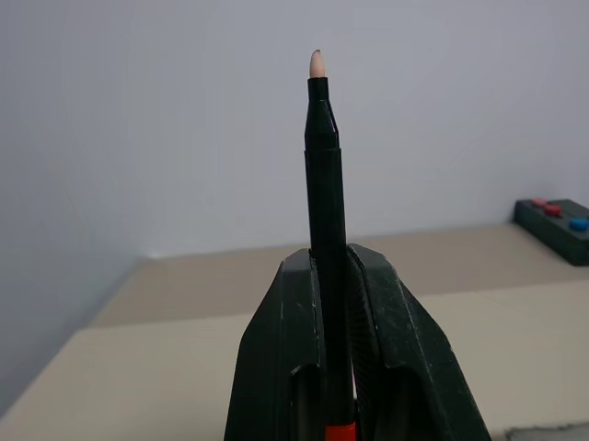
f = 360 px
**Is the spot at (585, 265) further away from the camera than the black marker located at (325, 230)? True or false?**
true

**i need the depth for the spot at (468, 401)
Report lengths in cm.**
Along the camera's viewing axis, the spot at (468, 401) is 5.6 cm out.

**The spot at (373, 304) is how far from the camera in cm?**
The camera is separated from the spot at (373, 304) by 6.8 cm.

**Tell me the distance from the camera to the spot at (311, 156). Report lengths in cm.**
The spot at (311, 156) appears at a camera distance of 9.4 cm.

